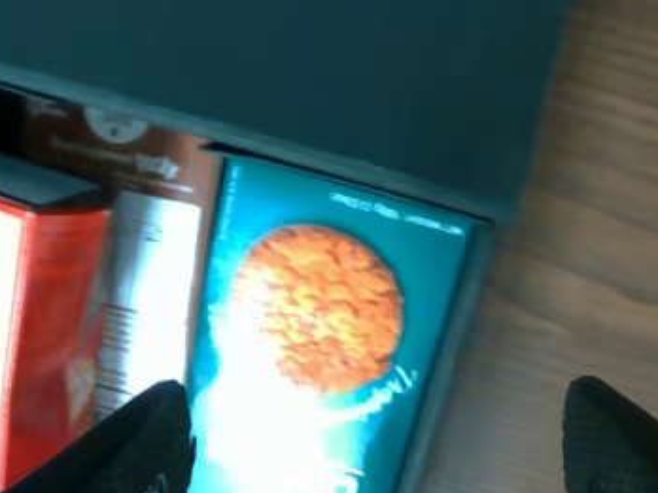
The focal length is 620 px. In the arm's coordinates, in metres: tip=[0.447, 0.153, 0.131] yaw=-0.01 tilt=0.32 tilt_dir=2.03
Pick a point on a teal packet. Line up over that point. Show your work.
Teal packet: at (333, 269)
Where the gripper would land: (415, 272)
Offset right in the picture ~ -0.025 m
Offset up in the picture ~ 0.000 m
Picture right, in the arm's axes = (cos(yaw), sin(yaw)) = (cos(-0.01), sin(-0.01)) = (1.000, -0.010)
Picture up, in the arm's axes = (-sin(yaw), cos(yaw)) = (0.010, 1.000)
Move = offset right * picture right + offset up * picture up = -0.025 * (1.000, -0.010) + 0.000 * (0.010, 1.000) = (-0.025, 0.000) m
Target = tip + move = (0.447, 0.153) + (-0.025, 0.000) = (0.422, 0.153) m
Length of the move = sqrt((-0.025)**2 + 0.000**2) = 0.025 m
Already lined up (within 0.02 m)? 0.025 >= 0.02, so no
